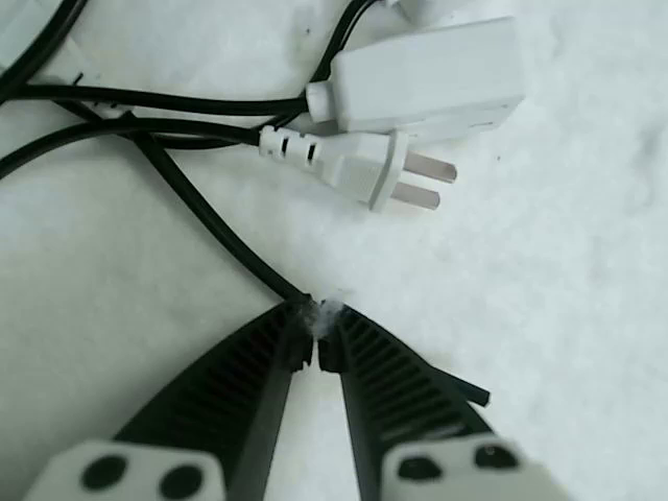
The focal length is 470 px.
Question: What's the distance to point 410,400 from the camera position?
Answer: 9 cm

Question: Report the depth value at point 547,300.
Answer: 14 cm

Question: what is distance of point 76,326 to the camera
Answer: 13 cm

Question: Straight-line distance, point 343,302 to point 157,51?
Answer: 9 cm

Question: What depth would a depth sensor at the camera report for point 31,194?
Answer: 14 cm

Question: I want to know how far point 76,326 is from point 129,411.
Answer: 3 cm

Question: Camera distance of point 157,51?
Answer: 14 cm

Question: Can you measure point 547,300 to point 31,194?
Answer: 15 cm

